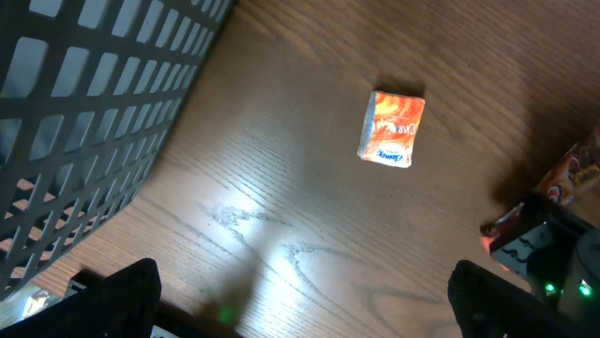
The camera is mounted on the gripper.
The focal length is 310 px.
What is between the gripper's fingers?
Nothing, just the tabletop

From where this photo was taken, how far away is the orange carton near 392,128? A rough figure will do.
32 centimeters.

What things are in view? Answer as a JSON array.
["dark grey plastic basket", "small orange and white packet", "reddish wrapped item", "black gripper fingers", "wooden tabletop"]

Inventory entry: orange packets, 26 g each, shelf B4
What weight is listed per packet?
26 g

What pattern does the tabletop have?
It has a brown wood grain pattern.

